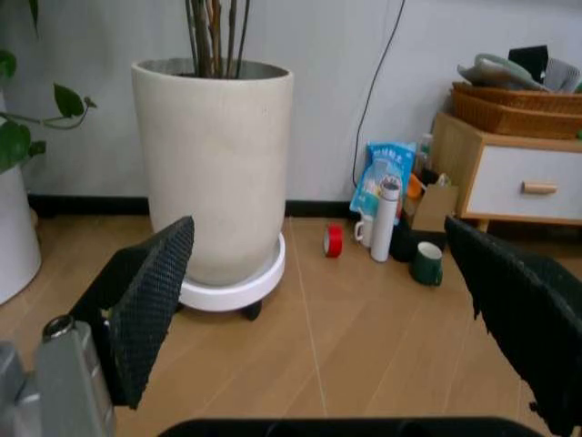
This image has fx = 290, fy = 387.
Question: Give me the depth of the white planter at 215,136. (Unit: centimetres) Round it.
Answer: ~63 centimetres

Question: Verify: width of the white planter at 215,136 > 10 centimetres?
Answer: Yes

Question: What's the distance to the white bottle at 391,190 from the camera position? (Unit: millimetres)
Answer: ~1036 millimetres

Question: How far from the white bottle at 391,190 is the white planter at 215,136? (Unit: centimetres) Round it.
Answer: ~66 centimetres

